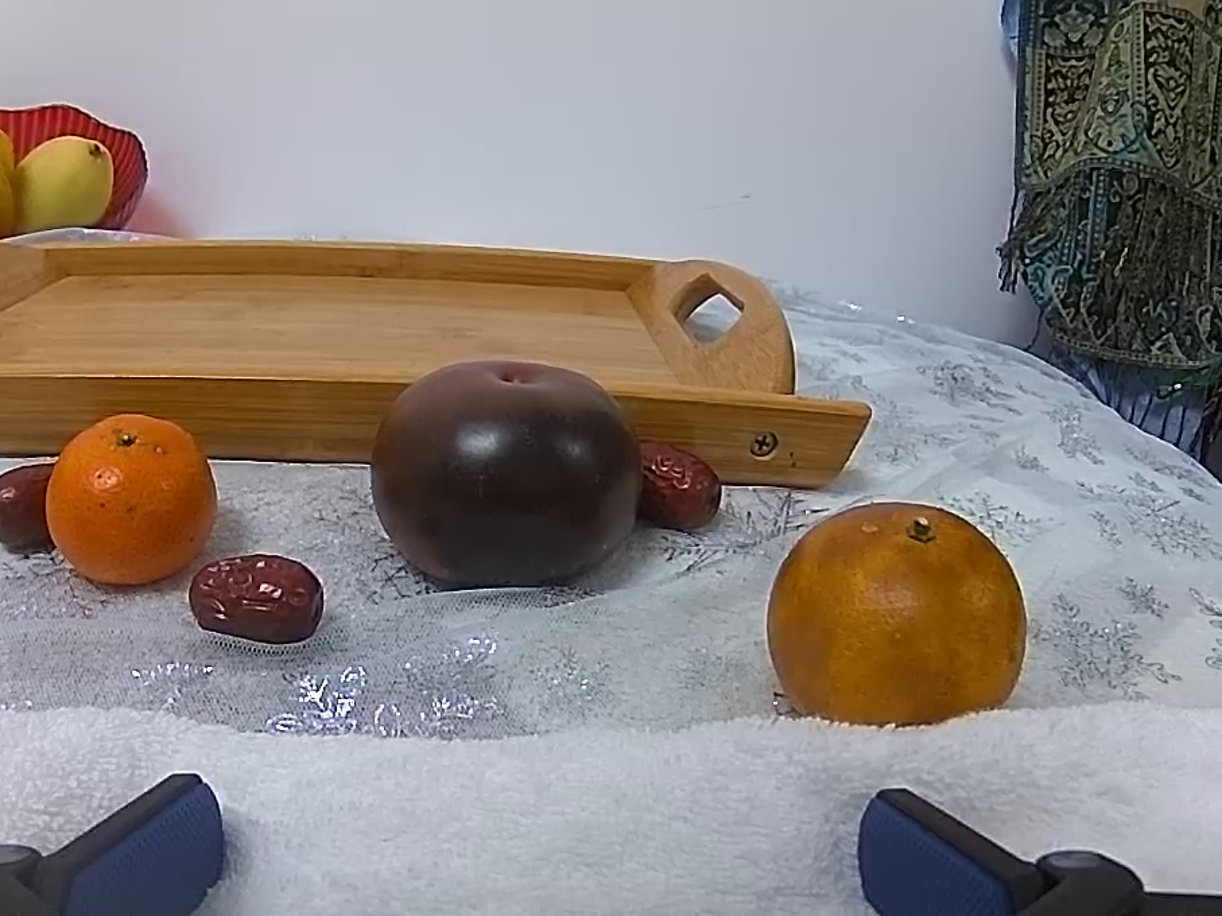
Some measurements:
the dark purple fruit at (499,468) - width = 61 mm
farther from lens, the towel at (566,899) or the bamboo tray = The bamboo tray
